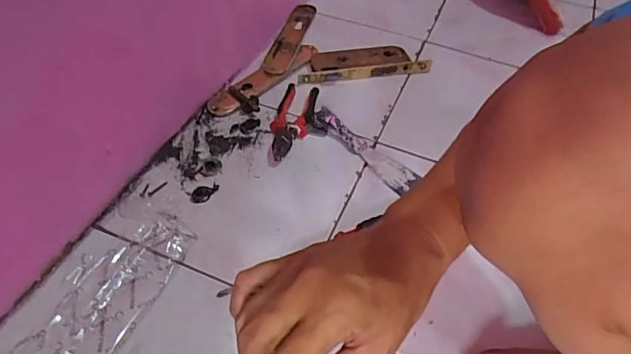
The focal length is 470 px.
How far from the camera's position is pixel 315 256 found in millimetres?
287

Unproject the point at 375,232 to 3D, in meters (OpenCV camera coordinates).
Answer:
(0.039, 0.036, 0.309)

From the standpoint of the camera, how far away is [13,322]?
1.681ft

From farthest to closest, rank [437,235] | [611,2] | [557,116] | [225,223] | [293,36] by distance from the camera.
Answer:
[611,2] → [293,36] → [225,223] → [437,235] → [557,116]

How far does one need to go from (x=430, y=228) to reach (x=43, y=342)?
0.413 metres

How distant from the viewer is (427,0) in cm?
109.3

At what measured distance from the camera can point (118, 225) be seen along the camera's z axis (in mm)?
603

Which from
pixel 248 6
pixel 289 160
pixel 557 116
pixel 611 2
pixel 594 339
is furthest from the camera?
pixel 611 2

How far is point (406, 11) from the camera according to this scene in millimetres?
1100

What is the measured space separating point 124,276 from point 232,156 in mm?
230

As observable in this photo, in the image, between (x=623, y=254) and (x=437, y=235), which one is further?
(x=437, y=235)

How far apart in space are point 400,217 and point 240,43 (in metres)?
0.622

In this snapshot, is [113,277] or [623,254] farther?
[113,277]

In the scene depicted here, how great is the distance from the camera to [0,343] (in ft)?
1.613

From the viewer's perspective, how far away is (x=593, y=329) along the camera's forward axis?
0.214 meters

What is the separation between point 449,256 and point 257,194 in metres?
0.378

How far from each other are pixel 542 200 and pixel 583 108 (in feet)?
0.122

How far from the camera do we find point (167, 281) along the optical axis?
1.819 ft

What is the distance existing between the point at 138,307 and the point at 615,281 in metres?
0.474

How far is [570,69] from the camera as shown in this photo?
0.186m

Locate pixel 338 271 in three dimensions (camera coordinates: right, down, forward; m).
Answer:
(0.013, 0.054, 0.270)

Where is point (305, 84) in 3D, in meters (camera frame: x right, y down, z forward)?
(-0.016, -0.156, 0.800)

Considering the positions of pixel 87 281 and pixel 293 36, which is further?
pixel 293 36
